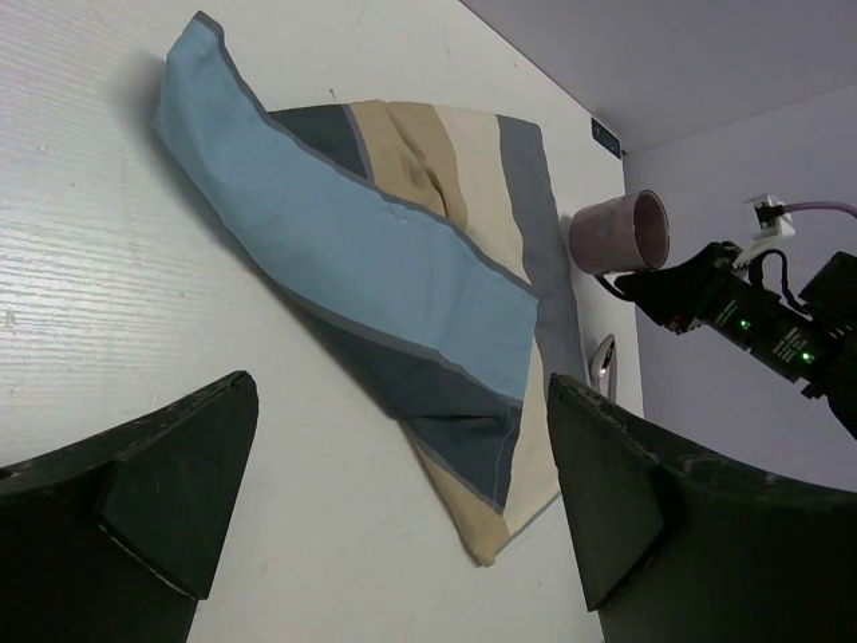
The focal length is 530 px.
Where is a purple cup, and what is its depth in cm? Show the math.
Pixel: (617, 235)
Edge pixels: (567, 238), (669, 227)
Apparent size = sqrt((669 - 567)^2 + (238 - 227)^2) = 103 px
True size: about 11.6 cm
Depth = focal length * true size / apparent size = 530 * 11.6 / 103 = 59.7 cm
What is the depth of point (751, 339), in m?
0.49
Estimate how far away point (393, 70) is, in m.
0.44
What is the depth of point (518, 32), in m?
0.58
